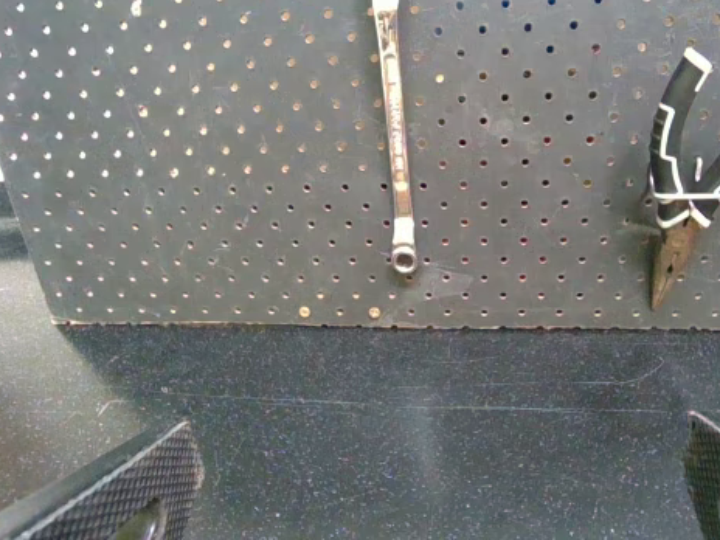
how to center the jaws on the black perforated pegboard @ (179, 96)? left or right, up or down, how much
0.177 metres to the left; 0.025 metres up

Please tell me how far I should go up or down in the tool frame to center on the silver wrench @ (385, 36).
0.062 metres up

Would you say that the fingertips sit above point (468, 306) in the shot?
no

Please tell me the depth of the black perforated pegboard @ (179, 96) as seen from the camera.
around 0.322 metres

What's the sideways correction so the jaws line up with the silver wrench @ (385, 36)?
0.040 metres to the left

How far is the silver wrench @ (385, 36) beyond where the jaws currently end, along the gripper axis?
around 0.240 metres

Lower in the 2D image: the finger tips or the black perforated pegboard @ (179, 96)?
the finger tips

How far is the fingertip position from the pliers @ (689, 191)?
around 0.261 metres

